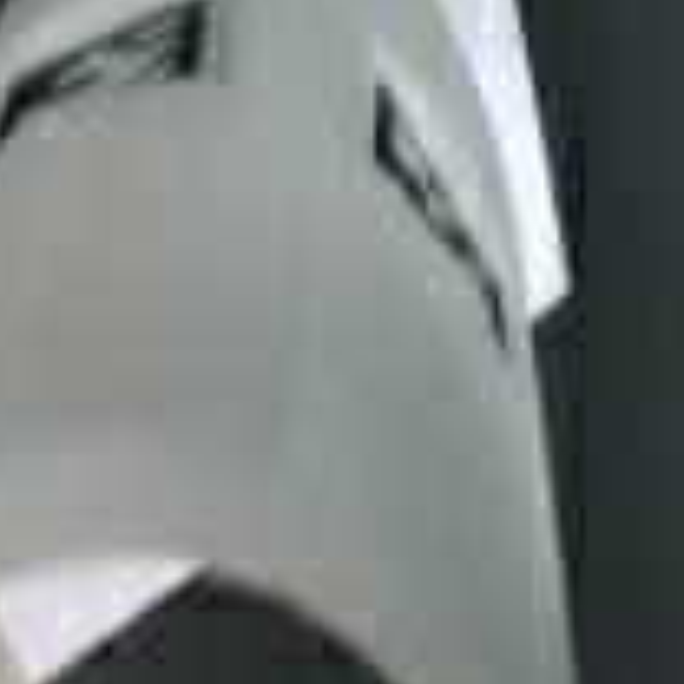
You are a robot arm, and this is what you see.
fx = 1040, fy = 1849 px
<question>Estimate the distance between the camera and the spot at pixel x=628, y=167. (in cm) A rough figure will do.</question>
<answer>32</answer>
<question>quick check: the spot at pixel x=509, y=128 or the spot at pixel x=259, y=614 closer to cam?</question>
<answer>spot at pixel x=509, y=128</answer>
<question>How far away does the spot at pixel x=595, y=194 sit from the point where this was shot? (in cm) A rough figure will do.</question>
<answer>32</answer>
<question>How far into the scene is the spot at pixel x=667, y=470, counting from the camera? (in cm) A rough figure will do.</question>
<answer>33</answer>
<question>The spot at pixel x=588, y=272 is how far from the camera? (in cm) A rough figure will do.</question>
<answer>32</answer>
